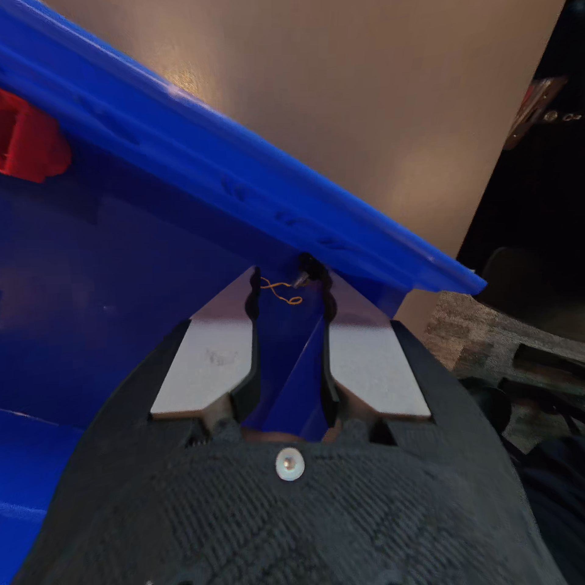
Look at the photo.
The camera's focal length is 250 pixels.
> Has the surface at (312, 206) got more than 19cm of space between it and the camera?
No.
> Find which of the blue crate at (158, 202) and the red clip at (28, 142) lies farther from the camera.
blue crate
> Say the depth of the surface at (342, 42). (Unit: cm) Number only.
14.8
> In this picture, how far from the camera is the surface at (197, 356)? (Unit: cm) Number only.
7.8
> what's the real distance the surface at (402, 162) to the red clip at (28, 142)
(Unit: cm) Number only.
20.3
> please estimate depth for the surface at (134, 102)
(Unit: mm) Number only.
66
